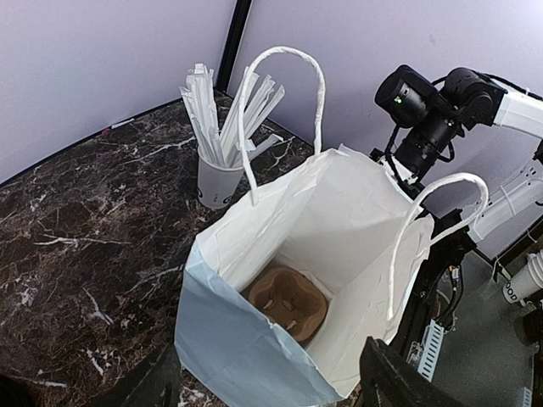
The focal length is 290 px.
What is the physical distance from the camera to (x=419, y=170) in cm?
36.6

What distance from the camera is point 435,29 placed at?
0.493 m

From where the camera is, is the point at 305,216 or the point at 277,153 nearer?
the point at 305,216

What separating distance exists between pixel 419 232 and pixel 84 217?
48.5cm

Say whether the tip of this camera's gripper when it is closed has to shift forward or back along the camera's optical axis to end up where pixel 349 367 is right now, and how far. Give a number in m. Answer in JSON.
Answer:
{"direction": "forward", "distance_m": 0.078}

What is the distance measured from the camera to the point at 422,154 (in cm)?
35.8

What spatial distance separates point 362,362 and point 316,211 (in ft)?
0.854

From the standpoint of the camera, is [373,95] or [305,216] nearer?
[305,216]

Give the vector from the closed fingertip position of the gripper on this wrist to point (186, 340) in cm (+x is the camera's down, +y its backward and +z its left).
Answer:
(6.5, -13.9, 7.1)

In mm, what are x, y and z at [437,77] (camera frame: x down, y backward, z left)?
(-294, -548, -401)

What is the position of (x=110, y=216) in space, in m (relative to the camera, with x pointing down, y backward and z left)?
(0.020, -0.447, 0.260)

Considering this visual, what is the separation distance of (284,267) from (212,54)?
2.185 feet

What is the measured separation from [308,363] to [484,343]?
0.624 metres

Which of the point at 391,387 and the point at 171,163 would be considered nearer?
the point at 391,387

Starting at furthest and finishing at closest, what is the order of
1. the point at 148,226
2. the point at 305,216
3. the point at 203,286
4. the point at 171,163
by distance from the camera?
the point at 171,163 → the point at 148,226 → the point at 305,216 → the point at 203,286

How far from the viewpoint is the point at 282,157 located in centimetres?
69.0

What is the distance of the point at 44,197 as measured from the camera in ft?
1.384

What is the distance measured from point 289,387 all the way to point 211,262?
9.4cm

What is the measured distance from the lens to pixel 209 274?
0.496 ft

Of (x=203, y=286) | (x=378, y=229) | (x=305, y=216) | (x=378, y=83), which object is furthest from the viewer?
(x=378, y=83)

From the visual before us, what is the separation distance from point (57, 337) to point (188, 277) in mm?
303

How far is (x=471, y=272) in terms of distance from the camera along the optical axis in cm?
60.9

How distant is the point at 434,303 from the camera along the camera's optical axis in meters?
0.509

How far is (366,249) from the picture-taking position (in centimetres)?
32.6

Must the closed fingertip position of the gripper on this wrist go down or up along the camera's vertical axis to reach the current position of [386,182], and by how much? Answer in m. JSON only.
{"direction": "up", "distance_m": 0.076}

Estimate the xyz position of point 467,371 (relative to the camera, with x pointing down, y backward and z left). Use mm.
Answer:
(332, -413, -404)

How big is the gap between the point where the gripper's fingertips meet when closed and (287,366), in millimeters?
61
